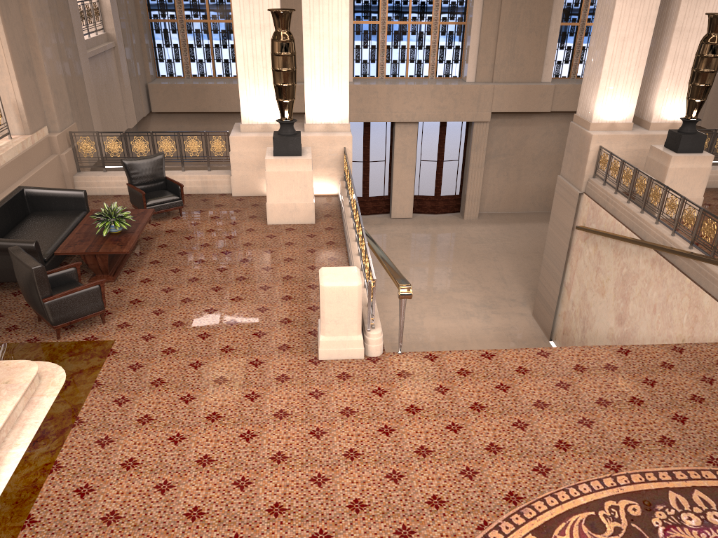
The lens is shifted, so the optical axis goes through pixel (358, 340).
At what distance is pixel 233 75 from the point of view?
53.4 feet

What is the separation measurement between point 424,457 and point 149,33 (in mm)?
14906

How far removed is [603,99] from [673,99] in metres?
1.19

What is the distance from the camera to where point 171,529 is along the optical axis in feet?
13.7

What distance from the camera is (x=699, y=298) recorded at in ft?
24.6

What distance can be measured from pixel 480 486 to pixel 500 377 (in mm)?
1487

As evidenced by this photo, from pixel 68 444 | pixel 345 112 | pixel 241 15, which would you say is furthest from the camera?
pixel 345 112

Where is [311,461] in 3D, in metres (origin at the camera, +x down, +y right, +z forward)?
(0.94, -0.37, 4.78)

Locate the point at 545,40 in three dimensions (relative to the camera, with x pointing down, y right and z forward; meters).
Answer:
(-7.67, 4.76, 15.79)

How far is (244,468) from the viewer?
185 inches

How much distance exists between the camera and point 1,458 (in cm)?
476

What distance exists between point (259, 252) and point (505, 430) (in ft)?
14.6

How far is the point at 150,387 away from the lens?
5.58 metres

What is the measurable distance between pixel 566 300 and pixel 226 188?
641 centimetres

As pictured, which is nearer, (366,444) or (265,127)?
(366,444)

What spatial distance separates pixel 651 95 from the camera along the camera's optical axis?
408 inches

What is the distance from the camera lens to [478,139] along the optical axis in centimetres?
1672

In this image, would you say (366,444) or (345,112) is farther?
(345,112)

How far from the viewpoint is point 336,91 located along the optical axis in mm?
9742

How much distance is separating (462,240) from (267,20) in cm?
870

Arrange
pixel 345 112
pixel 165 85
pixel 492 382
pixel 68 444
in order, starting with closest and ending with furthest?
1. pixel 68 444
2. pixel 492 382
3. pixel 345 112
4. pixel 165 85

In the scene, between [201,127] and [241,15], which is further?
[201,127]

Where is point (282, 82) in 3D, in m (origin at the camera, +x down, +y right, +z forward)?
(-3.46, -1.02, 8.30)
